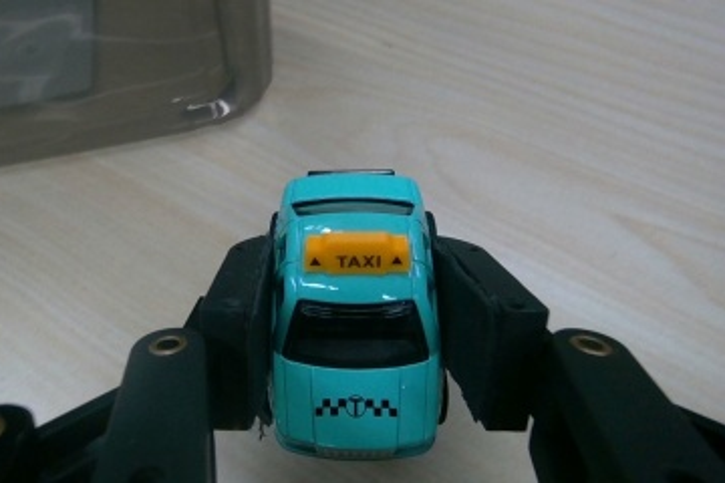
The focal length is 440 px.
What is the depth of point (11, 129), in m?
0.17
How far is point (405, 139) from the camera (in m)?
0.17
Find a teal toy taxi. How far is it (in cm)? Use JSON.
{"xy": [359, 387], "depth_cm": 8.0}
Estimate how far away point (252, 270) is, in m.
0.08
